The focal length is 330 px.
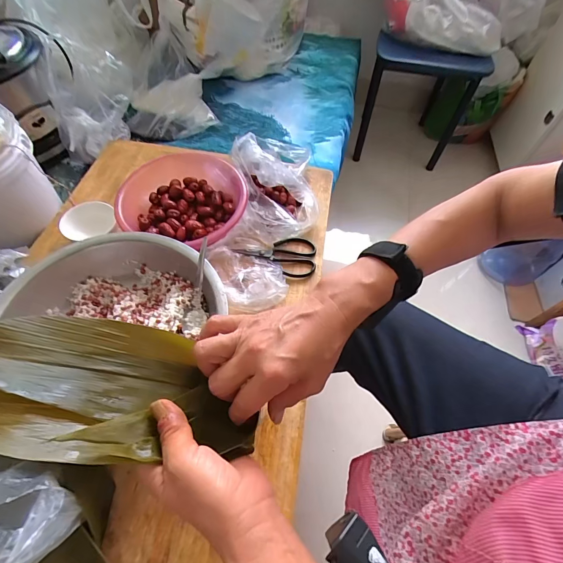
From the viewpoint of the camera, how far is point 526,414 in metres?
0.355

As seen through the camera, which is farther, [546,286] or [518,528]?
[546,286]

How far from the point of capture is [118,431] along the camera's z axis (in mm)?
250

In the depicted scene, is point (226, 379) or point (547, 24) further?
point (547, 24)

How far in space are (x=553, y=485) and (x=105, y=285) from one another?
0.611 meters

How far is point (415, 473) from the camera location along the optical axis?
385 mm

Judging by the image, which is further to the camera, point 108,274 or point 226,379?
point 108,274

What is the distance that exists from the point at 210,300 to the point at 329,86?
2.714 ft

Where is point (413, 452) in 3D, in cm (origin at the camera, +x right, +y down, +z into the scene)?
(15.9, 20.6, 39.4)

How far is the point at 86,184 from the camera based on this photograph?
699 mm

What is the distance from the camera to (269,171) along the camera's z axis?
652 mm

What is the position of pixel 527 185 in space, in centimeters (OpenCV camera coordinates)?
(21.4, -8.3, 28.3)

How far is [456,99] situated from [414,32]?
11.96 inches

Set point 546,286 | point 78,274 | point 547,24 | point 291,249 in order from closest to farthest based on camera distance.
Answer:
point 78,274, point 291,249, point 546,286, point 547,24

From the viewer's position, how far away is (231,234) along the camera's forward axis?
1.979 feet

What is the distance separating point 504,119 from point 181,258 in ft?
5.240

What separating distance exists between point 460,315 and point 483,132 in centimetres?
88.3

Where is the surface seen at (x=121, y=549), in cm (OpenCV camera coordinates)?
(-18.8, 31.5, 38.4)

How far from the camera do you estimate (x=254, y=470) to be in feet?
0.841

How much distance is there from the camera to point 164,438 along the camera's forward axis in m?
0.255

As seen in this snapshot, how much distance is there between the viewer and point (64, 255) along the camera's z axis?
0.504 meters

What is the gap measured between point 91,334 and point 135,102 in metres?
0.814

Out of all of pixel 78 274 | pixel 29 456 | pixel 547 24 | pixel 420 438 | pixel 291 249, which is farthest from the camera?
pixel 547 24
